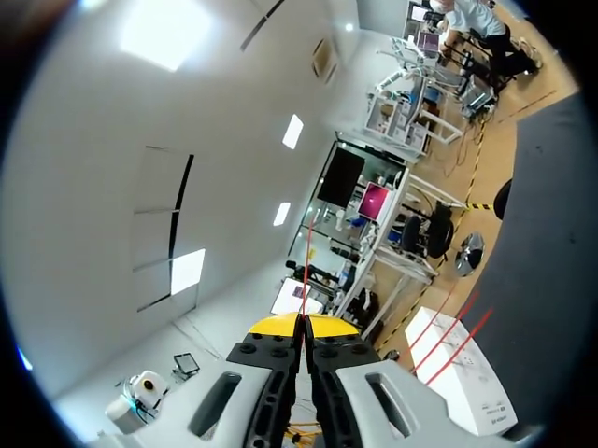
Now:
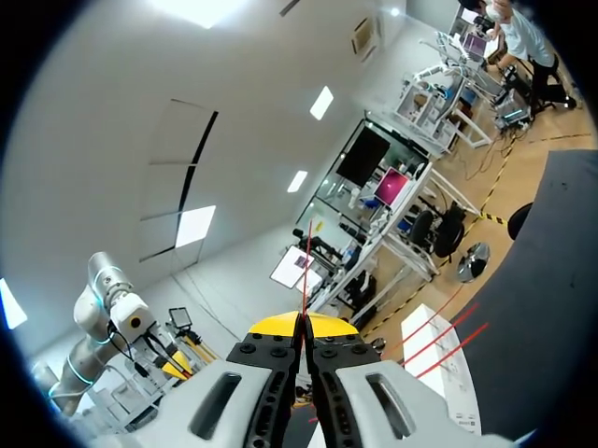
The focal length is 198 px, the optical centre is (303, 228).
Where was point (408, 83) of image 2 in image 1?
[373, 96]
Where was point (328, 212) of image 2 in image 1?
[317, 238]
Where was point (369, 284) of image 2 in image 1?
[371, 300]
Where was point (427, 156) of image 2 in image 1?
[403, 163]
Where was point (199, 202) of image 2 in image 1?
[188, 246]
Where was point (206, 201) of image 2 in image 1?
[194, 245]
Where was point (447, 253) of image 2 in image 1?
[441, 252]
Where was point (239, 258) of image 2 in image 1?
[237, 298]
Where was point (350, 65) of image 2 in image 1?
[315, 89]
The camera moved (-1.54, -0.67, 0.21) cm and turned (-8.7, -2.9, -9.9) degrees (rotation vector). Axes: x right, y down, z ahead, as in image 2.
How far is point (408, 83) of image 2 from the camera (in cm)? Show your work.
In image 1: (373, 96)
Lens distortion: too large to triangulate
Depth ~ 306.0 cm
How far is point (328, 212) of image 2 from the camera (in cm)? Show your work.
In image 1: (317, 238)
Lens distortion: small
Without the rotation = (317, 238) rotated by (8.7, 2.9, 9.9) degrees = (328, 211)
Parallax in y = 211 - 212 = -1 px, too small to triangulate
Depth ~ 586.4 cm
